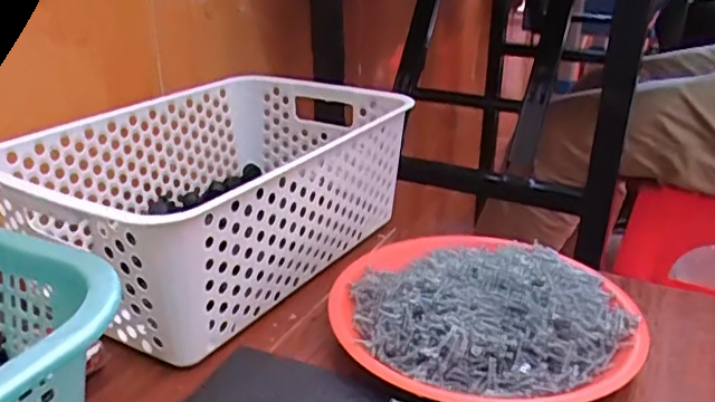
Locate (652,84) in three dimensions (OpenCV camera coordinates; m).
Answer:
(0.371, -0.147, 0.827)

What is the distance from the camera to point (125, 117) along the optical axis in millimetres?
528

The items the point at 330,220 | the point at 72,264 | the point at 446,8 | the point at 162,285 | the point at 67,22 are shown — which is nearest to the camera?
the point at 72,264

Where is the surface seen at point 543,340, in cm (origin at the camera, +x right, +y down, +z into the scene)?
(10.7, 8.0, 37.2)

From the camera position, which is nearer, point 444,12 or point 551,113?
point 551,113

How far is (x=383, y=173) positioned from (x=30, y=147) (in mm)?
273

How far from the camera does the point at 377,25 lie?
0.94 m

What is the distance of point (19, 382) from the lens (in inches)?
10.00

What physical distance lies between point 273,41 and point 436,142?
628 mm

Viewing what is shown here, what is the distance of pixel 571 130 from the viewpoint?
2.856ft

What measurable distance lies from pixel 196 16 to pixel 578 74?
0.86 m

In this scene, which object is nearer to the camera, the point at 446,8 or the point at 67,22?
the point at 67,22

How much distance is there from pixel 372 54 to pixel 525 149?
309mm

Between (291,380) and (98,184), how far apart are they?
0.821 ft

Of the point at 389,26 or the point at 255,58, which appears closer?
the point at 255,58

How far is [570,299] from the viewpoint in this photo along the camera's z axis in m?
0.39

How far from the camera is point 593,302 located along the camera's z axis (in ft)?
1.32

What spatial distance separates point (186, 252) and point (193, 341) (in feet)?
0.21

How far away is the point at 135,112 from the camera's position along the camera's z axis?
53.7 cm

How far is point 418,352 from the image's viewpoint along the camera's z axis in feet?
1.23

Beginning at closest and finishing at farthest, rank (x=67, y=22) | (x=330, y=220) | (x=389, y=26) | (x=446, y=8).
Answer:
(x=330, y=220)
(x=67, y=22)
(x=389, y=26)
(x=446, y=8)

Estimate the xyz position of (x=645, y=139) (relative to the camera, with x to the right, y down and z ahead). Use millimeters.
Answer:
(354, -76, 808)

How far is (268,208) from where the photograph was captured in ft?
1.33
